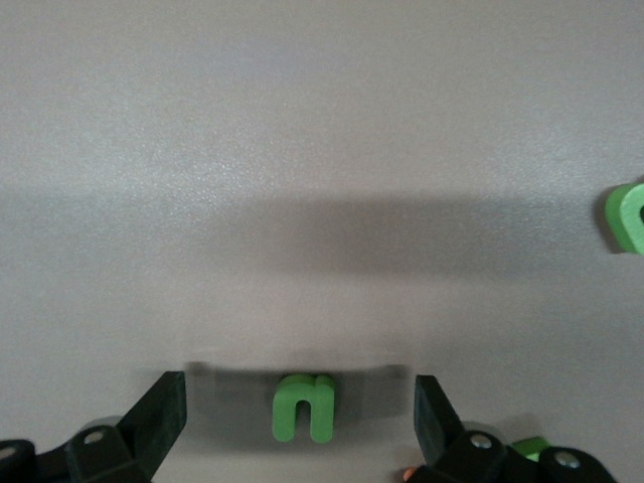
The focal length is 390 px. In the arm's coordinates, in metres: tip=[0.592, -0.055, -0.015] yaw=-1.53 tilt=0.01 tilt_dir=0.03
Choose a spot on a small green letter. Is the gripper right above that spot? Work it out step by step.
Small green letter: at (625, 203)
Going straight down, the gripper lands at: (300, 393)
Gap right in the picture ≈ 0.120 m
Gap up in the picture ≈ 0.076 m
Picture right, in the arm's axes = (cos(yaw), sin(yaw)) = (cos(-1.53), sin(-1.53)) = (0.041, -0.999)
Picture up, in the arm's axes = (-sin(yaw), cos(yaw)) = (0.999, 0.041)
Move = gap right × picture right + gap up × picture up = 0.120 × (0.041, -0.999) + 0.076 × (0.999, 0.041) = (0.081, -0.117) m
Target = tip + move = (0.592, -0.055) + (0.081, -0.117) = (0.673, -0.172) m
Distance to move = √(0.081² + (-0.117)²) = 0.142 m
Lined up (within 0.02 m)? 0.142 ≥ 0.02, so no
